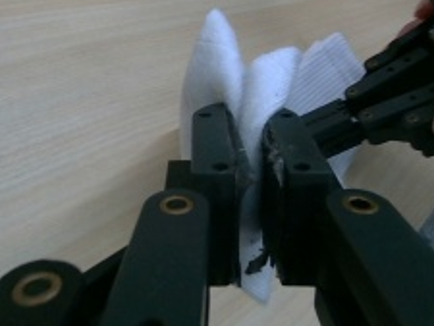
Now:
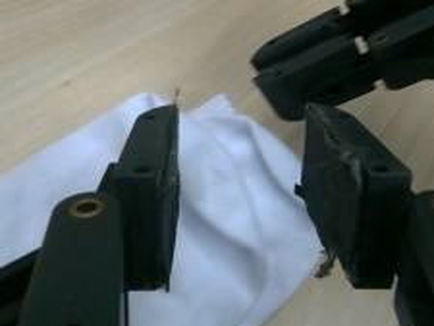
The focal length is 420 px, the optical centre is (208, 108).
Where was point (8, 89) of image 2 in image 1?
[208, 7]
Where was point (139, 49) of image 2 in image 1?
[271, 11]
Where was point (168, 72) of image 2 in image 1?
[286, 30]
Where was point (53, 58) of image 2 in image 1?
out of view
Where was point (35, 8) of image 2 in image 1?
out of view
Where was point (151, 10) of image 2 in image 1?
out of view
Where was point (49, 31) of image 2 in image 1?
out of view
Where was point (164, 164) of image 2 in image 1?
on the gripper
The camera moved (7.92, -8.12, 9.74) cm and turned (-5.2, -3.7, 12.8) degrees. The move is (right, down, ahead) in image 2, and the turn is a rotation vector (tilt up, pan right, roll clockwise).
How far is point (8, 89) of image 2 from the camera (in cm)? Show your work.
Same point in image 1: (208, 7)
Lens distortion: small
Without the rotation = (208, 7) rotated by (5.2, 3.7, -12.8) degrees = (208, -35)
Shift in x = 208 − 8 = 200 px
Pixels from centre = 208 − 208 = 0 px
Depth = (focal length × move right − pixels from centre × move ahead) ÷ shift = (420 × 7.92 − 0 × 9.74) ÷ 200 = (3326.4 − 0) ÷ 200 = 3326.4 ÷ 200 = 16.6 cm
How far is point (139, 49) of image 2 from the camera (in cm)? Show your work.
Same point in image 1: (271, 11)
Lens distortion: small
Without the rotation = (271, 11) rotated by (5.2, 3.7, -12.8) degrees = (273, -46)
Shift in x = 273 − 139 = 134 px
Pixels from centre = 273 − 208 = 65 px
Depth = (focal length × move right − pixels from centre × move ahead) ÷ shift = (420 × 7.92 − 65 × 9.74) ÷ 134 = (3326.4 − 633.1) ÷ 134 = 2693.3 ÷ 134 = 20.1 cm
